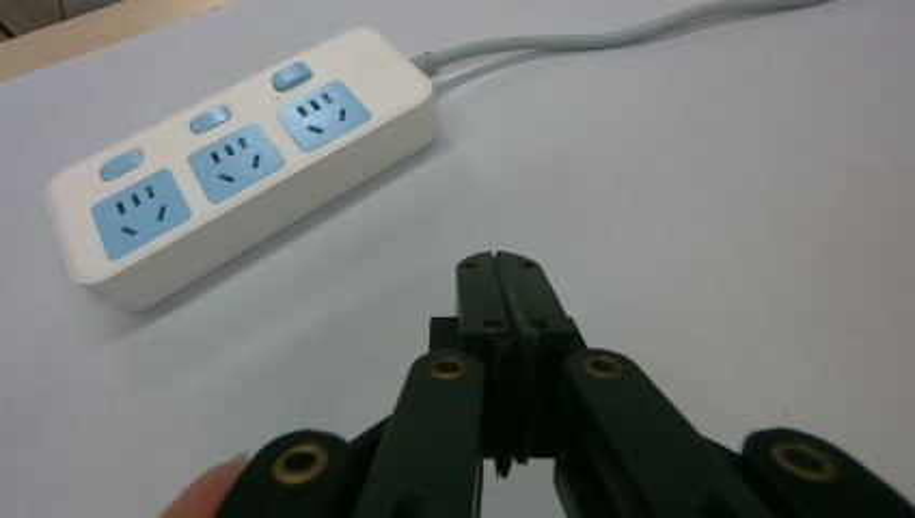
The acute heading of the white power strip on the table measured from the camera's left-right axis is 36°.
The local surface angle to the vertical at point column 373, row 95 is 89°.
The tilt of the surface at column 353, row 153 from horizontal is 87°.
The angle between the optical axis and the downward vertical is 30°.
